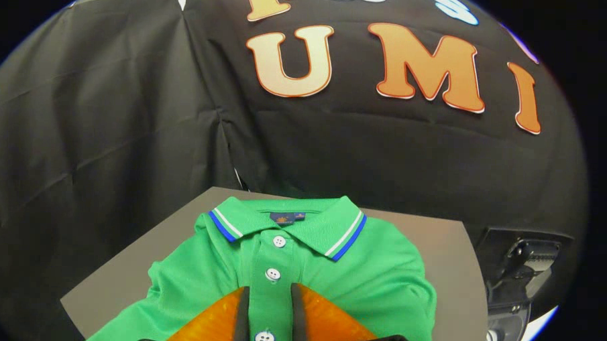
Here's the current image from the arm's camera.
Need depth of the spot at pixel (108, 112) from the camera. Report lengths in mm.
524mm
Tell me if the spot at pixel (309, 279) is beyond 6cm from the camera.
Yes
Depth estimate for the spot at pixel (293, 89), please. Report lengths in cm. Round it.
83cm
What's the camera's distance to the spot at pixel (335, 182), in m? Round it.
0.93m
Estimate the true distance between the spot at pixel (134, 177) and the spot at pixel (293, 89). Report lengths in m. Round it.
0.72m
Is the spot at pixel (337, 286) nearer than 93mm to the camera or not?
No
